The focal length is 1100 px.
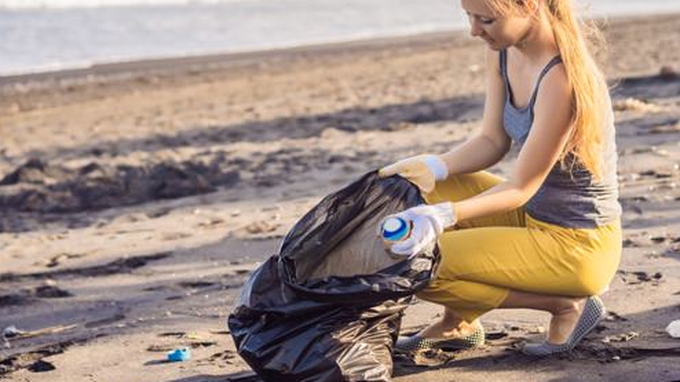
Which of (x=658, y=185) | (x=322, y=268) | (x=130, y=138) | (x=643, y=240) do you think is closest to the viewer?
(x=322, y=268)

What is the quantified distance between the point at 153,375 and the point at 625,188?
3.24m

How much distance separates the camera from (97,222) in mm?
6822

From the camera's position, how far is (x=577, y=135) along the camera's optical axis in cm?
348

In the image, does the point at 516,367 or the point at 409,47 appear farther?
the point at 409,47

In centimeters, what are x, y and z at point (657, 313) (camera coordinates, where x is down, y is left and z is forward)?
(46, -118, 408)

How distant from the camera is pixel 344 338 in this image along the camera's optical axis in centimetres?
341

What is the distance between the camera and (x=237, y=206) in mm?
6795

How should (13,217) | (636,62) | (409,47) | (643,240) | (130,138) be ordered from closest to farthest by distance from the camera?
(643,240)
(13,217)
(130,138)
(636,62)
(409,47)

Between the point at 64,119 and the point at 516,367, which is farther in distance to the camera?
the point at 64,119

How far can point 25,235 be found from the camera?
672 centimetres

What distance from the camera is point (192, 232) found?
20.4ft

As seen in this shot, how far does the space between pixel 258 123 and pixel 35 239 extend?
11.7 ft

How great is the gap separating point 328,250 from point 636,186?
3.17 metres

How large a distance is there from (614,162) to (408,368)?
3.25ft

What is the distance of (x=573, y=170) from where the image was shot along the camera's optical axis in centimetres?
361

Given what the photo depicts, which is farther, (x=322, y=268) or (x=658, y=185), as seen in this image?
(x=658, y=185)

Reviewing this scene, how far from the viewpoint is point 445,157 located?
3816mm

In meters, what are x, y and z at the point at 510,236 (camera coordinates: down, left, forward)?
(0.15, -0.56, 3.60)

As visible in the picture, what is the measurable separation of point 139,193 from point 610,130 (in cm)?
436

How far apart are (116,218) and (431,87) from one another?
5.13 meters

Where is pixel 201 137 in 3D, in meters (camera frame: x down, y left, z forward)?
(-0.46, 1.17, 9.46)

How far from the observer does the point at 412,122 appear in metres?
9.40
